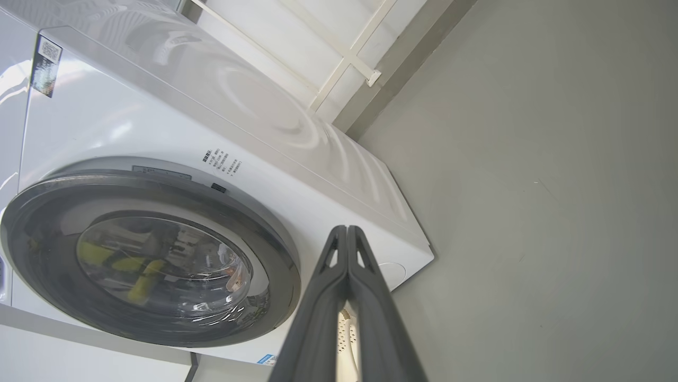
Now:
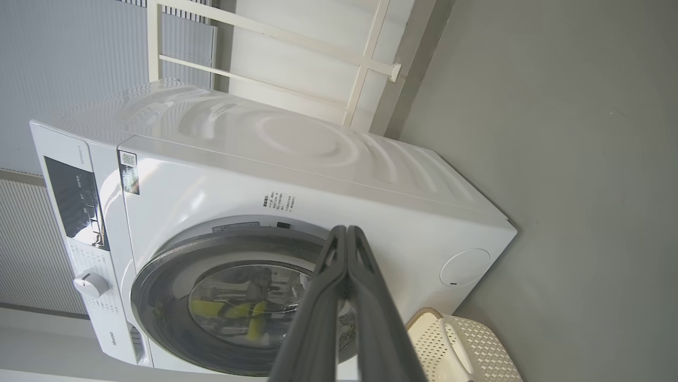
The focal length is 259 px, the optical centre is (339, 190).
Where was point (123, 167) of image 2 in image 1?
[39, 58]
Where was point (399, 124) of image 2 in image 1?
[361, 129]
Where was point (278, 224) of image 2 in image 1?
[213, 185]
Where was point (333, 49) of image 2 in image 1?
[324, 29]
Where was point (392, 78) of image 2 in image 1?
[369, 82]
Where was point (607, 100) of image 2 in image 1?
[539, 169]
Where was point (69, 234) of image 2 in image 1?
out of view
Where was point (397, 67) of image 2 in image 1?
[376, 73]
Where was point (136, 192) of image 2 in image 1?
[48, 94]
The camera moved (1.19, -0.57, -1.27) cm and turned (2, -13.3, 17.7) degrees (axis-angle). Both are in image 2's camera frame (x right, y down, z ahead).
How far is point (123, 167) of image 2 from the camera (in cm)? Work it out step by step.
Same point in image 1: (39, 58)
Lens distortion: too large to triangulate
Depth by eye ≈ 33.7 cm
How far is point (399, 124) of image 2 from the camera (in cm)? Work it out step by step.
Same point in image 1: (361, 129)
Lens distortion: small
With the camera's turn undone = (361, 129) rotated by (-2, 13.3, -17.7) degrees = (403, 123)
Parallax in x = 403 − 399 = 4 px, too small to triangulate
Depth by eye ≈ 98.1 cm
